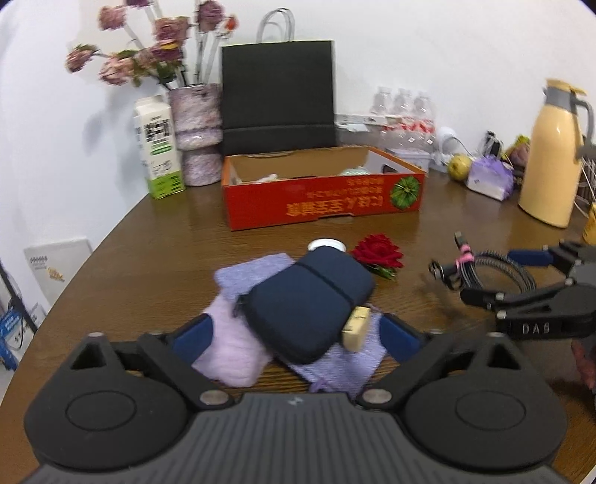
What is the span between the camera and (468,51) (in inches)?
22.07

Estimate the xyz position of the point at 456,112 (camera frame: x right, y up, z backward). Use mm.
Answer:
(483, 411, -666)

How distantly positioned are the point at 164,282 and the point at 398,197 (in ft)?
1.204

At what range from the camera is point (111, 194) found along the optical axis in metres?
0.697

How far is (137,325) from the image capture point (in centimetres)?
24.0

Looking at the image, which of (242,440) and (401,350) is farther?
(401,350)

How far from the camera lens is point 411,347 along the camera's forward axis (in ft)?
0.340

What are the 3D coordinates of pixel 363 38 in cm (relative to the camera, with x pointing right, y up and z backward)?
(17.6, 54.8, -55.9)

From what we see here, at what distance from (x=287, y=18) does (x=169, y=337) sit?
0.743 metres

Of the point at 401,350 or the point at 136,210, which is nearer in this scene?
the point at 401,350

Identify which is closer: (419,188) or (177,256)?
(177,256)

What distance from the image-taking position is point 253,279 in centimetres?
21.4

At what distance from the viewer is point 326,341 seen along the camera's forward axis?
0.180 meters

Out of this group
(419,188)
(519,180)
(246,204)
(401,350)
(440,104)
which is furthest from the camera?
(440,104)

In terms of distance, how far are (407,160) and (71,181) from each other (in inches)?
38.76

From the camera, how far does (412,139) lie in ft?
2.165

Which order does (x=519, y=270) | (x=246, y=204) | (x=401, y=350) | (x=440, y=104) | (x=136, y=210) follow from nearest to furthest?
1. (x=401, y=350)
2. (x=519, y=270)
3. (x=246, y=204)
4. (x=136, y=210)
5. (x=440, y=104)

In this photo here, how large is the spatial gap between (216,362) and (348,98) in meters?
0.696

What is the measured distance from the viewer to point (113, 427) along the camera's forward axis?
0.040 m

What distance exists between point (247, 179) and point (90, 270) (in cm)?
37.1

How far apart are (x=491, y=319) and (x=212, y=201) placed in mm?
497

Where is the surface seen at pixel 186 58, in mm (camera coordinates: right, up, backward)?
(-278, 482, -544)

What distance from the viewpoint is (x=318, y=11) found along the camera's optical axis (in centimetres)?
51.5
